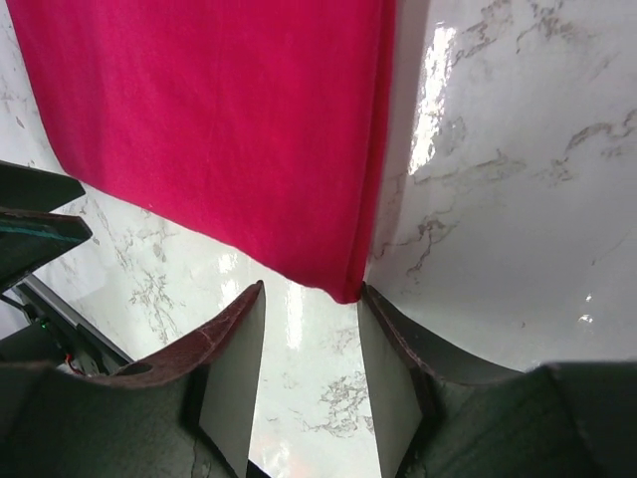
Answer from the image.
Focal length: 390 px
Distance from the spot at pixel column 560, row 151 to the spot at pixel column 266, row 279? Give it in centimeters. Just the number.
13.2

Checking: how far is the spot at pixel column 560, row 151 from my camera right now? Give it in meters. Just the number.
0.093

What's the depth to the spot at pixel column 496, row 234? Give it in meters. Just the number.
0.111

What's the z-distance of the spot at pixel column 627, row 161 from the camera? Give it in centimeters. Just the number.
8.6

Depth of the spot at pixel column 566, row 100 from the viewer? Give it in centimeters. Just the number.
8.8

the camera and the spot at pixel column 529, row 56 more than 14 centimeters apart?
no

